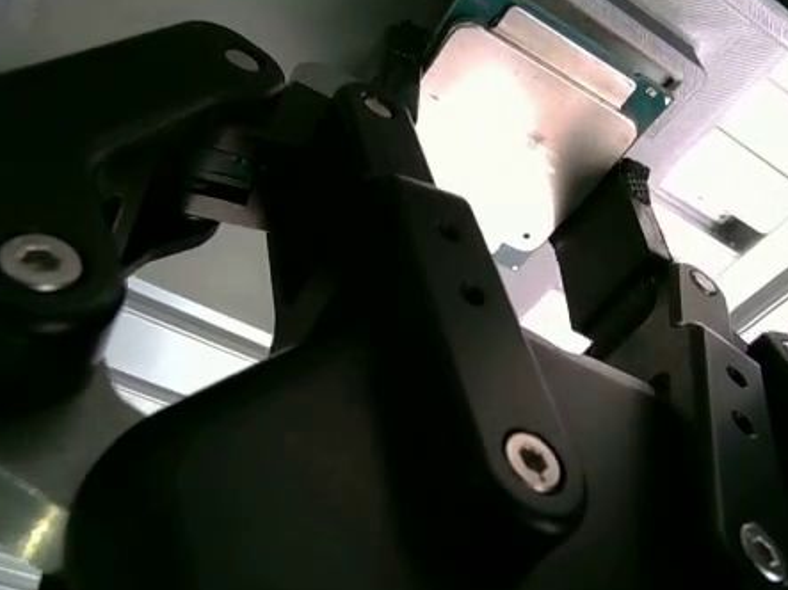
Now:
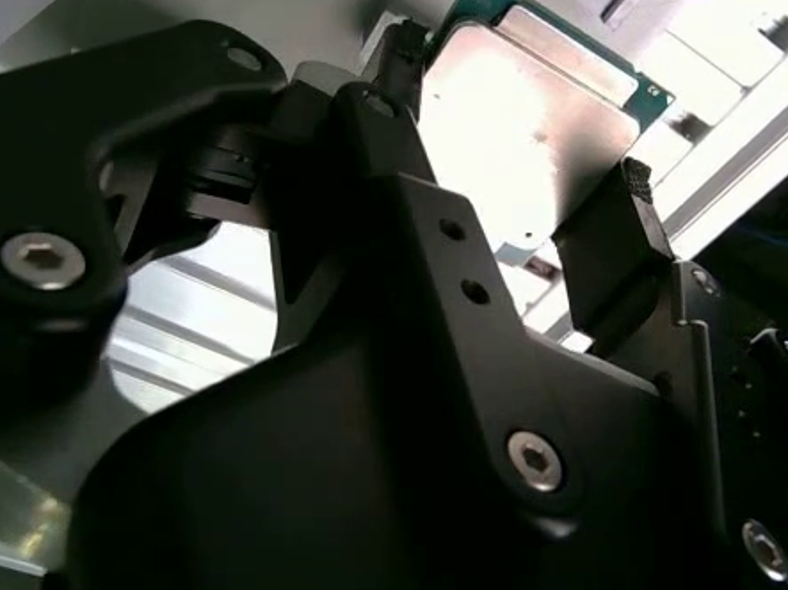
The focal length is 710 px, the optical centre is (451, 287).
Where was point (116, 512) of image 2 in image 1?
on the gripper
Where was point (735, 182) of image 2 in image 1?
[787, 296]
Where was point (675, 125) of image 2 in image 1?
[716, 231]
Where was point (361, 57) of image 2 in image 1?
hidden
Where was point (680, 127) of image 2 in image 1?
[723, 233]
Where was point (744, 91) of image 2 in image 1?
out of view
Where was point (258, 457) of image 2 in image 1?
on the gripper
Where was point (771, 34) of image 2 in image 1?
out of view
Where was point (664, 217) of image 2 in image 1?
hidden
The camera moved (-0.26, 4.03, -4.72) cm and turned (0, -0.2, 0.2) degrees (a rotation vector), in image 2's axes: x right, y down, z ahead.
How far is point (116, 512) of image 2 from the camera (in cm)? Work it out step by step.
Match in image 1: it moves with the camera, so can't triangulate
Estimated depth ≈ 5.7 cm
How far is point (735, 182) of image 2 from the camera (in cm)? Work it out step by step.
Match in image 1: (787, 296)
Lens distortion: small
Corrected for the turn = (787, 296) rotated by (0, 0.2, -0.2) degrees = (790, 295)
Disparity in y = 295 - 182 = 113 px
Pixels from centre = 295 - 287 = 8 px
Depth = (focal length * move down - pixels from centre * move ahead) / disparity = (710 * 4.03 - 8 * (-4.72)) / 113 = (2861.3 - (-37.76)) / 113 = 2899.06 / 113 = 25.7 cm
